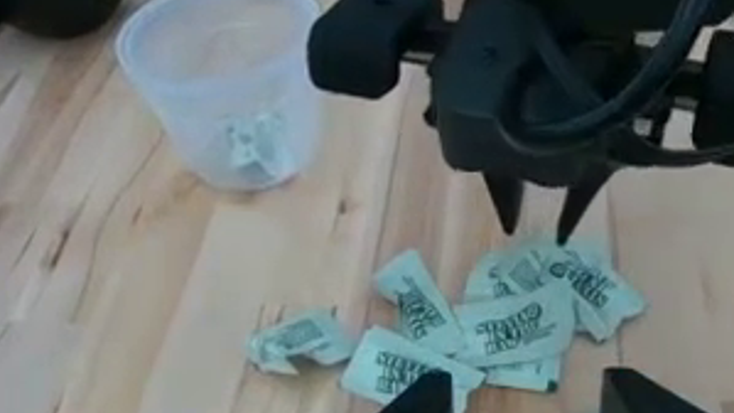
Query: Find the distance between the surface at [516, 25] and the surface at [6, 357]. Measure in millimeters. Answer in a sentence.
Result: That's roughly 303mm.
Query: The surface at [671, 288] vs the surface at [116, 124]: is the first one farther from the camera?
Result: No.
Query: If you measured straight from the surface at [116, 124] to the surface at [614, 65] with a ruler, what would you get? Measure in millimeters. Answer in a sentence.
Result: I get 379mm.
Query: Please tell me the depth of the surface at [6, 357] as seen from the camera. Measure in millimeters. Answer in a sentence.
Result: The surface at [6, 357] sits about 404mm away.
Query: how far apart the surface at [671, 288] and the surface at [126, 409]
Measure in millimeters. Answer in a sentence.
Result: They're about 265mm apart.
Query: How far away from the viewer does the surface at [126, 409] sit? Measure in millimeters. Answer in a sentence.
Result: It's about 372mm away.
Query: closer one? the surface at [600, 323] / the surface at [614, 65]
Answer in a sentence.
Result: The surface at [614, 65] sits closer.
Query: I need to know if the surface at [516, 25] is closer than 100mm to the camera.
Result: No.
